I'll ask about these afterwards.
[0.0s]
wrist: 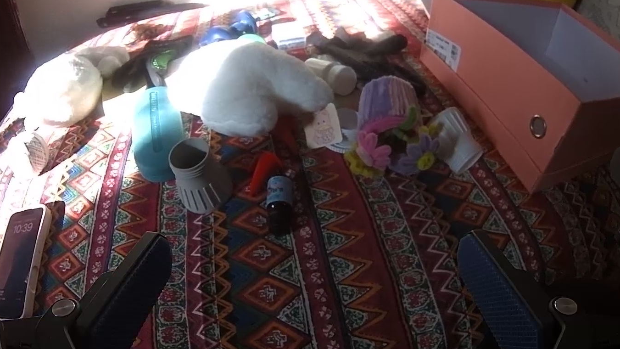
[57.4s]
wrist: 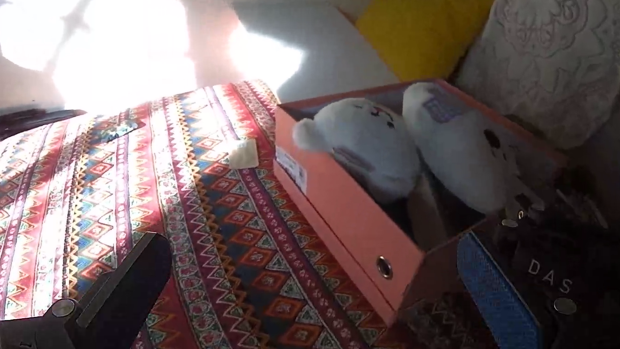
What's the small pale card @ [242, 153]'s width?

2.0 inches

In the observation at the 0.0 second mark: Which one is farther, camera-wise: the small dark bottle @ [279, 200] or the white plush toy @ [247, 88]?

the white plush toy

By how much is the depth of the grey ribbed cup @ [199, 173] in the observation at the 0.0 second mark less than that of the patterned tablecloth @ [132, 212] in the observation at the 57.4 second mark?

5.4 inches

